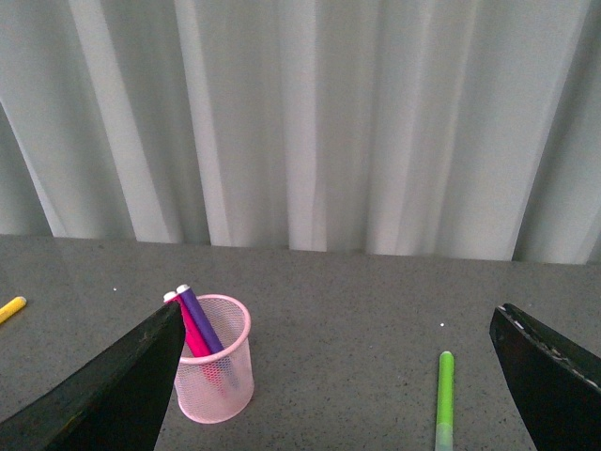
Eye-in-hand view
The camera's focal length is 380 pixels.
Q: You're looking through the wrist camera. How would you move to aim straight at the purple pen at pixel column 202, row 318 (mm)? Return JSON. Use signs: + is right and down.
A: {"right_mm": -105, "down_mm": 190}
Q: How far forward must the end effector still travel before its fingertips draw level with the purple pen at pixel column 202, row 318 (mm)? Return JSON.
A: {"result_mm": 198}
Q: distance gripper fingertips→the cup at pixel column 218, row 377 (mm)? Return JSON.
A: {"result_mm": 276}
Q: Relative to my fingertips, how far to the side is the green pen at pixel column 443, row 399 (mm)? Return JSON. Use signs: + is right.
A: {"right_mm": 137}
